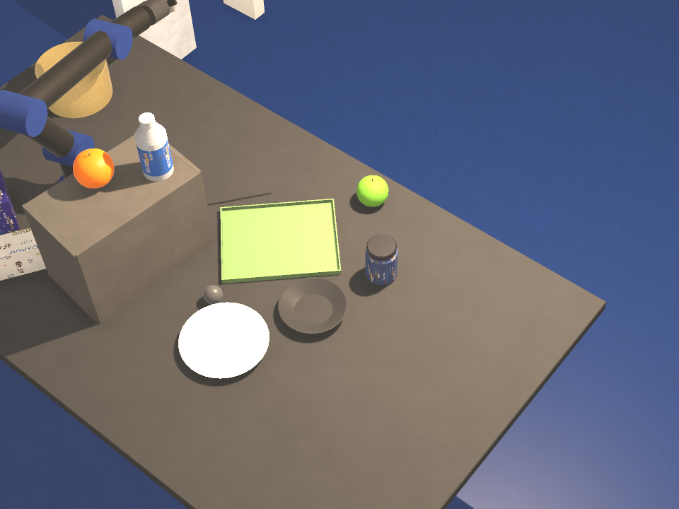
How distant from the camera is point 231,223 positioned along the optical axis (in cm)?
241.4

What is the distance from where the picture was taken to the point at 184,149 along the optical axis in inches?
100.82

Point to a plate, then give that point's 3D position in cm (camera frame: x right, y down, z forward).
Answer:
[223, 340], at (-23.5, 17.5, 222.2)

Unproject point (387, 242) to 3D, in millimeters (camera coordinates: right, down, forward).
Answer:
(98, -24, 2249)

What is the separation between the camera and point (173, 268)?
2332mm

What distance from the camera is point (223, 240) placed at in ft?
7.83

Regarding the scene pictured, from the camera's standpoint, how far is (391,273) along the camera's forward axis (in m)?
2.28

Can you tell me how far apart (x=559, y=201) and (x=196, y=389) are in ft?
5.82

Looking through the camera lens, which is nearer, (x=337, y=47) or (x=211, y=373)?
(x=211, y=373)

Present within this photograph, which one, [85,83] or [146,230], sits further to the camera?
[85,83]

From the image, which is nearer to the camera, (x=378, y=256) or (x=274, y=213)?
(x=378, y=256)

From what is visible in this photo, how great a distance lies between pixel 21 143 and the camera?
258.5cm

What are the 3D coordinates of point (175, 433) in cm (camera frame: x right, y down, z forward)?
(-31.5, 34.3, 209.8)

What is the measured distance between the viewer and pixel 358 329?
2.23 m

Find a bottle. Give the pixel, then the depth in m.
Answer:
(153, 148), 2.121 m

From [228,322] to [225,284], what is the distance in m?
0.10

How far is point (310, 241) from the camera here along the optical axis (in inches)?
93.57

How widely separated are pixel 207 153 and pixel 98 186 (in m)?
0.44

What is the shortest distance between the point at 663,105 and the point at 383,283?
192.8 cm
